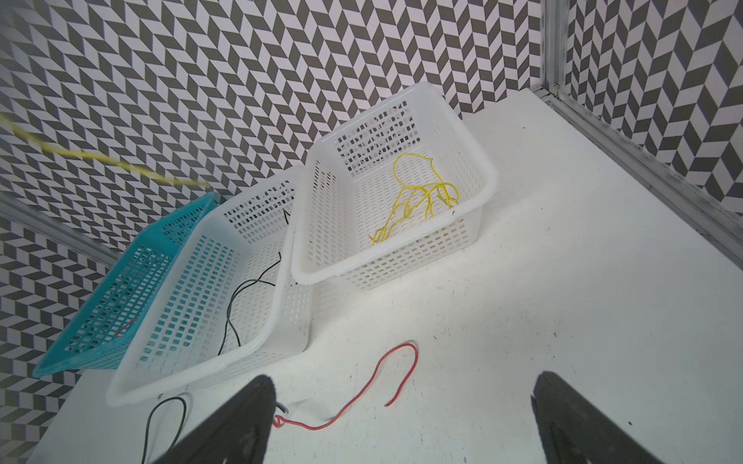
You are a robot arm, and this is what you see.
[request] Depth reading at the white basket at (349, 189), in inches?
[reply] 22.5
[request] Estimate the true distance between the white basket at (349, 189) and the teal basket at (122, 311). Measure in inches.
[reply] 23.0
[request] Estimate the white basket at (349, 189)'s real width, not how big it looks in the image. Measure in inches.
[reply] 10.6
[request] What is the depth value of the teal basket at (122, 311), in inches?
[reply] 23.2
